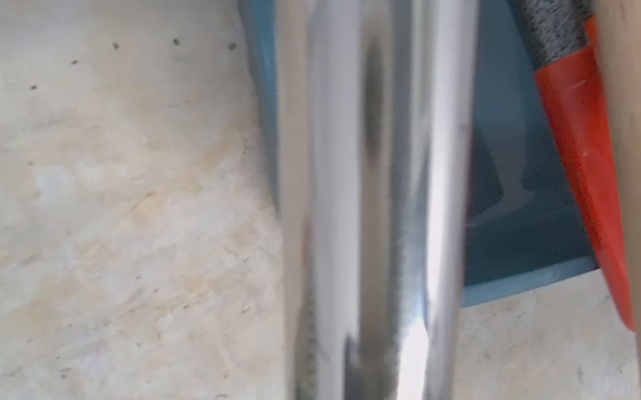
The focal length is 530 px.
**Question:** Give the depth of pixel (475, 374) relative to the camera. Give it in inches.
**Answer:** 11.2

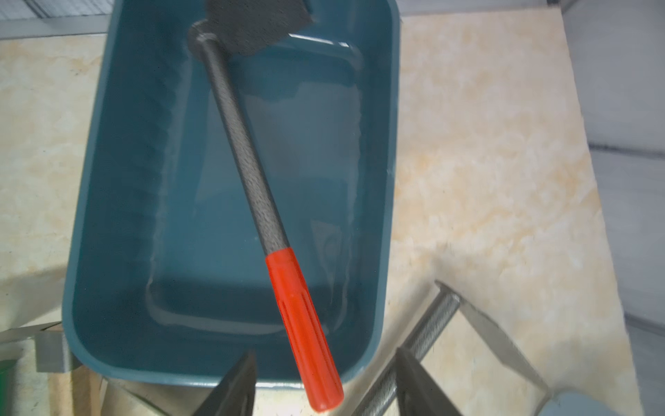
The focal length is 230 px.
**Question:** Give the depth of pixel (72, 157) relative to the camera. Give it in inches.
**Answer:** 10.0

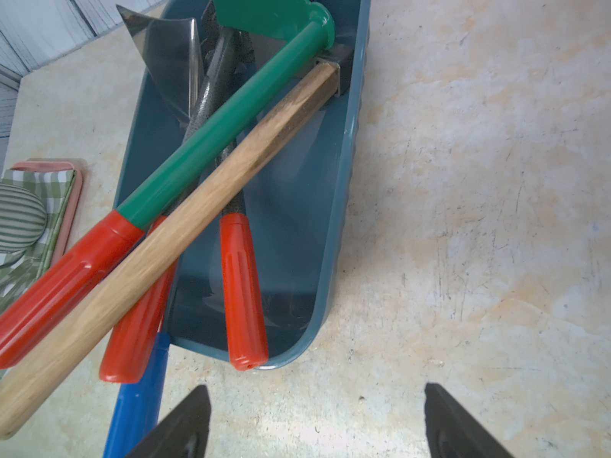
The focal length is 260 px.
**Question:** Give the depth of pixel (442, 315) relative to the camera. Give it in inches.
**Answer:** 8.0

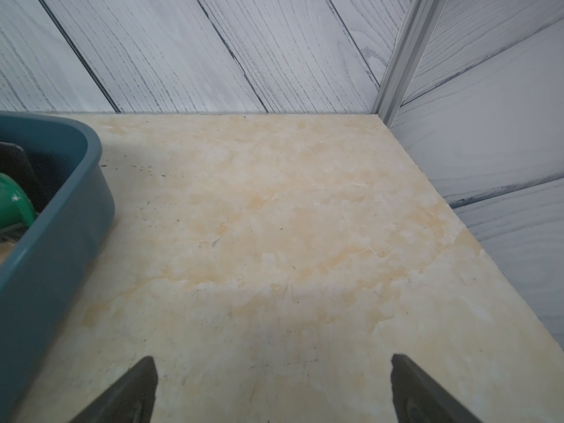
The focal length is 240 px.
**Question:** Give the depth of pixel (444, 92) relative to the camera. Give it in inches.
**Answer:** 13.5

